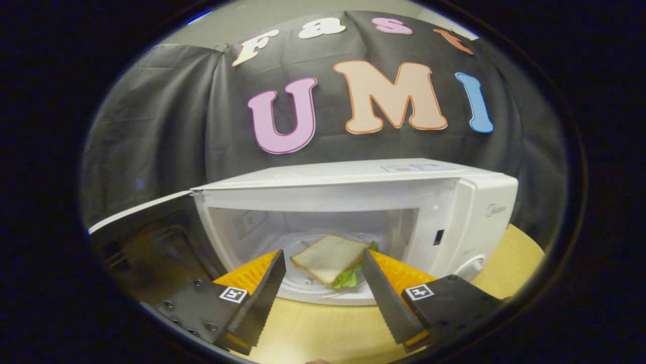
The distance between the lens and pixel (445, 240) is 13.3 centimeters.
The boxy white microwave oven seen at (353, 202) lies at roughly 14.3 centimeters from the camera.
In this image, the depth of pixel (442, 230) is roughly 13.6 centimeters.
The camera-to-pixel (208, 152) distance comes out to 63.7 centimeters.
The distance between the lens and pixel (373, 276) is 10.8 centimeters.
